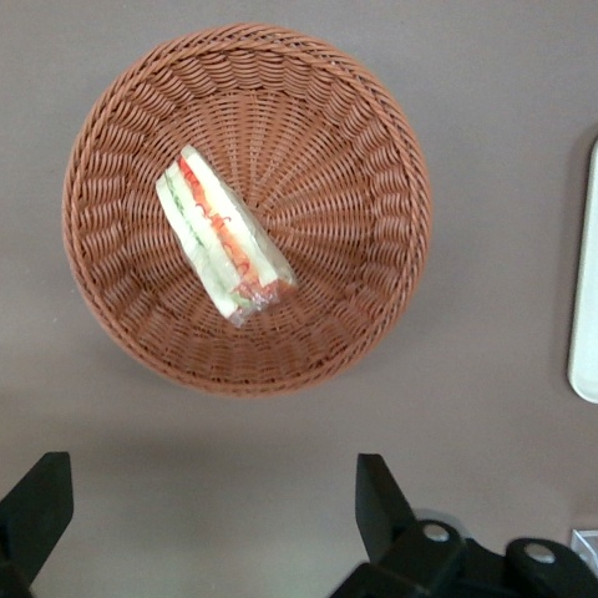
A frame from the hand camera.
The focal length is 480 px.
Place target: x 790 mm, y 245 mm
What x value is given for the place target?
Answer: The x value given for the place target is 790 mm.
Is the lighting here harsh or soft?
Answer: The lighting is fairly soft, with gentle shadows on the surface.
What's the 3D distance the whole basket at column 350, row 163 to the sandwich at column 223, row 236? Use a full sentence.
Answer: From the whole basket at column 350, row 163 to the sandwich at column 223, row 236 it is 5.5 inches.
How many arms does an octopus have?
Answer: Eight arms
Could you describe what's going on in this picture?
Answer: A brown woven basket with a wrapped sandwich in it sits on a plain grey surface, seen from above. Black gripper parts show along the bottom edge, and a pale object with rounded corners is partly visible at the right.
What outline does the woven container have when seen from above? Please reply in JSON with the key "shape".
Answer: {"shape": "round"}
